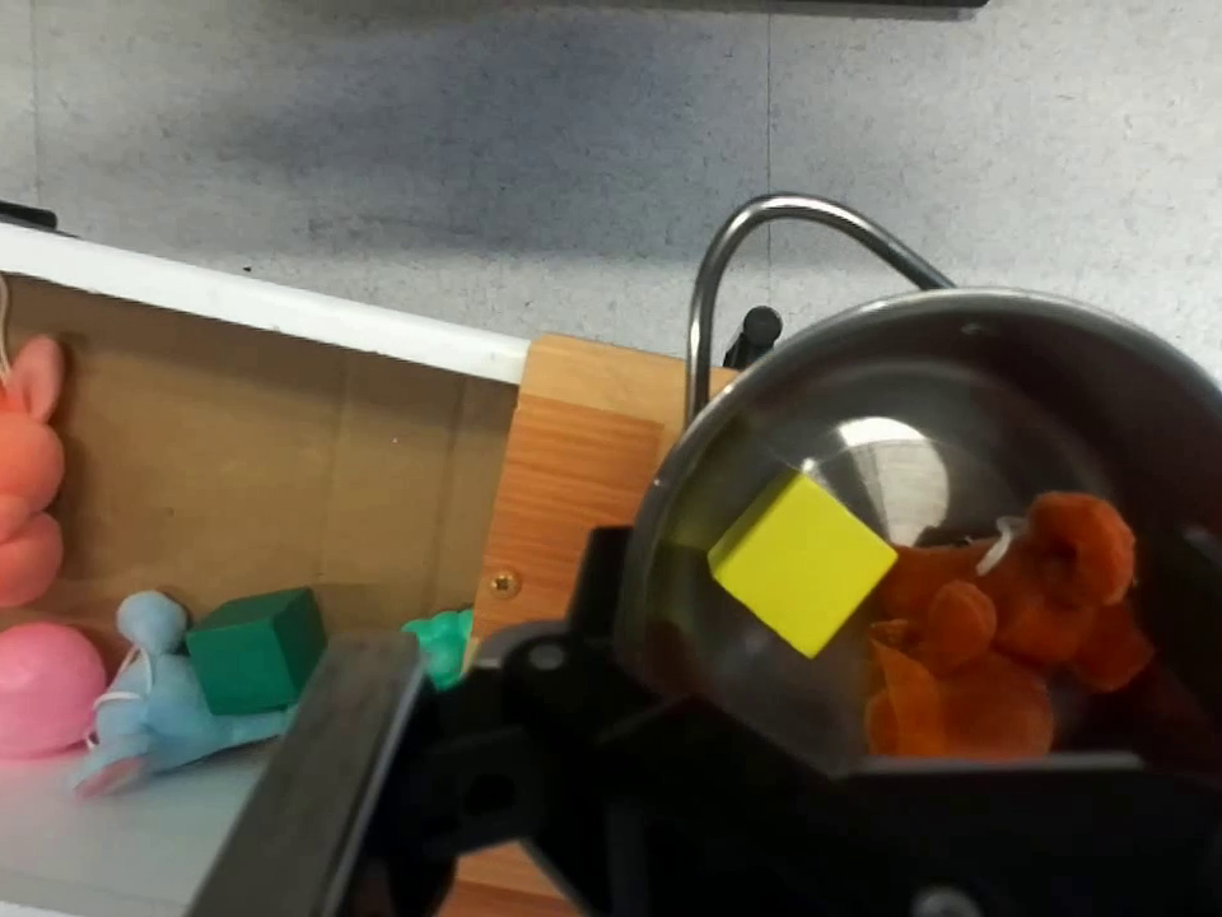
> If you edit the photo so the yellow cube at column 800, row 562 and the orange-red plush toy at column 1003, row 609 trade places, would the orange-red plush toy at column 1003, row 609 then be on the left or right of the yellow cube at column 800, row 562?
Left.
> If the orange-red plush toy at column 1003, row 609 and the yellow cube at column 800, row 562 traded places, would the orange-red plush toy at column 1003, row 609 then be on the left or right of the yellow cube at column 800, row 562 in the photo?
Left.
